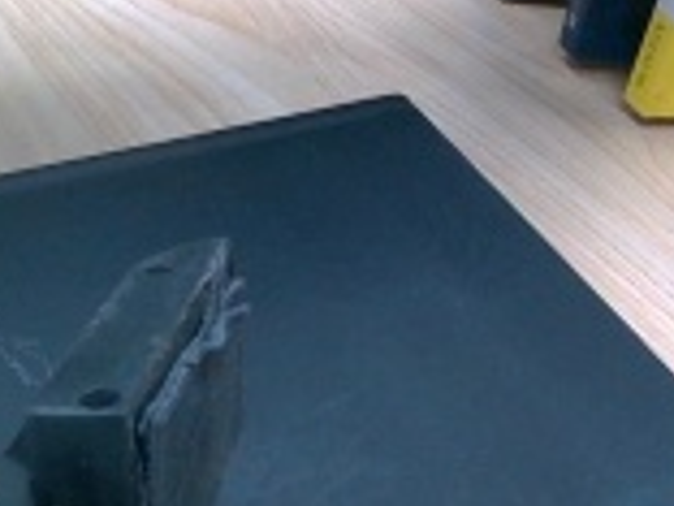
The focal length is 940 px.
* **the surface at 486,188 ↔ the surface at 270,304 distance:** 7.1 cm
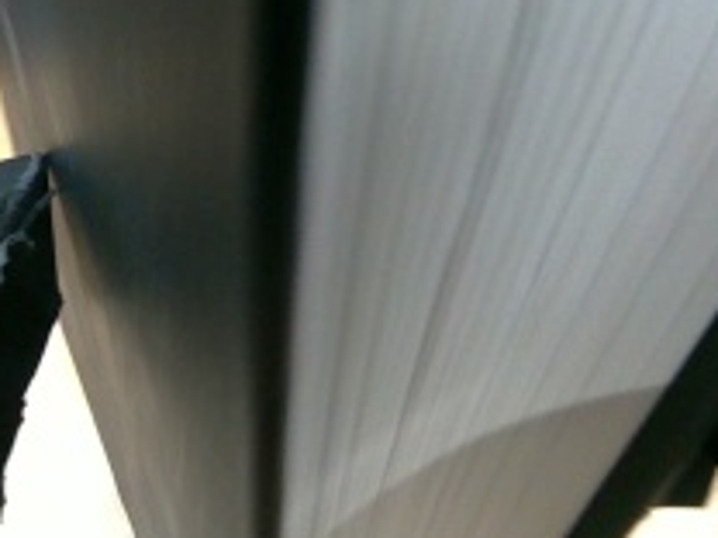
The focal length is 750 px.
* **the surface at 8,367 ↔ the surface at 67,394 distance:** 10.2 cm
